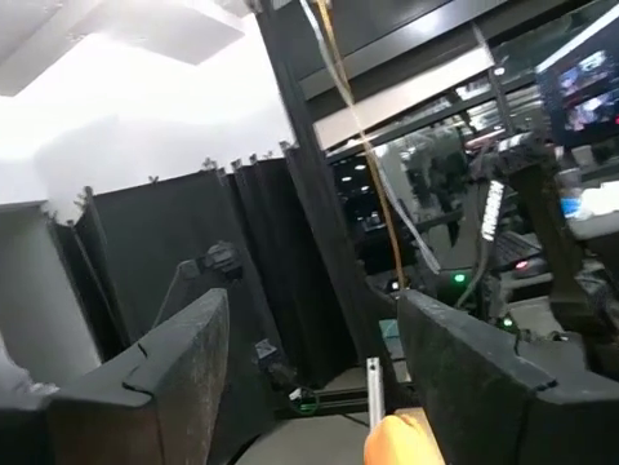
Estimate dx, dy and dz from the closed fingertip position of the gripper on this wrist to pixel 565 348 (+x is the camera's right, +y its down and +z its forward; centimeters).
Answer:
(34.0, 13.7, 47.4)

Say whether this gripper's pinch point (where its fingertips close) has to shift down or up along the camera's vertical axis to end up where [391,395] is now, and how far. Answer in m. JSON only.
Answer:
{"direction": "down", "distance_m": 0.297}

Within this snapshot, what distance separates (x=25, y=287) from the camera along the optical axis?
330.0cm

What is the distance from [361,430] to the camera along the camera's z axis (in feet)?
2.627

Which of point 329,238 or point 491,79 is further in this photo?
point 491,79

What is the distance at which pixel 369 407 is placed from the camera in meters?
0.789

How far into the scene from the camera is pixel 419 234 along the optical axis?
12.084 feet

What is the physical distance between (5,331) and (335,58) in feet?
11.412

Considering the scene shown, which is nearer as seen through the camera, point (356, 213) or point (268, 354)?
point (268, 354)

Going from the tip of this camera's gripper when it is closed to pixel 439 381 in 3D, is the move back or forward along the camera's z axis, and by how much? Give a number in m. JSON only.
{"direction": "back", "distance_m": 0.023}

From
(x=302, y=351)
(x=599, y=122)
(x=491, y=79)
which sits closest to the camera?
(x=599, y=122)

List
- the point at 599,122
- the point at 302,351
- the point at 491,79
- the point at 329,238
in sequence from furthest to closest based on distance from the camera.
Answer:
the point at 491,79 → the point at 302,351 → the point at 599,122 → the point at 329,238

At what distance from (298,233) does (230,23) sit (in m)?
1.859

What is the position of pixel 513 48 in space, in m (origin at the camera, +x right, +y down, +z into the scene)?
(1.558, -1.408, 3.300)

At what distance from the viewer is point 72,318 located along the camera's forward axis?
11.311 feet

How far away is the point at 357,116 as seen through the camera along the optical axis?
3.666 m

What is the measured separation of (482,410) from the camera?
7.2 cm

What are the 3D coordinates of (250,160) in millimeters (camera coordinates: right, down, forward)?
(-429, -519, 3022)

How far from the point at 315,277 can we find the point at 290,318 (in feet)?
1.229

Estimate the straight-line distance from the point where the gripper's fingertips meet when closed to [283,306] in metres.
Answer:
2.917

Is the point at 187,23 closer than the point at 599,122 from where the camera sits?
No

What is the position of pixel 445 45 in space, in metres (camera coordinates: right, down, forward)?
(1.063, -1.465, 3.357)

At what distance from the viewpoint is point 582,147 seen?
4.435 ft

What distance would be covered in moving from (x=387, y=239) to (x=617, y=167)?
1.688 m

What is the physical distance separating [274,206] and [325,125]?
1114mm

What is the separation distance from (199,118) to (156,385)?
363.5cm

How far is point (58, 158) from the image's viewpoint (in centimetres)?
338.8
